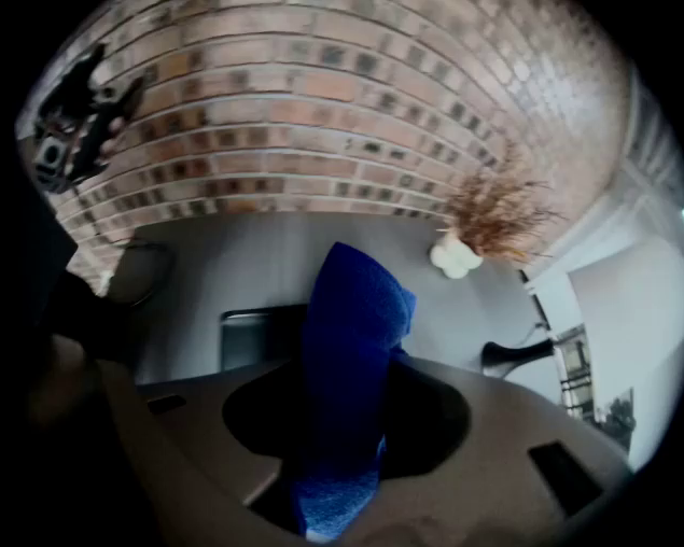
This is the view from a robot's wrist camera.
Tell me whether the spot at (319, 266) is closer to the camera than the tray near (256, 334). no
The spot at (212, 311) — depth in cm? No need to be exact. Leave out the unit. 19
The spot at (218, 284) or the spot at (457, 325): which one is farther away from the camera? spot at (457, 325)
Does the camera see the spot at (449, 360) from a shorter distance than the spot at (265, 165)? yes
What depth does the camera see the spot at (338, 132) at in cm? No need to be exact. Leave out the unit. 30
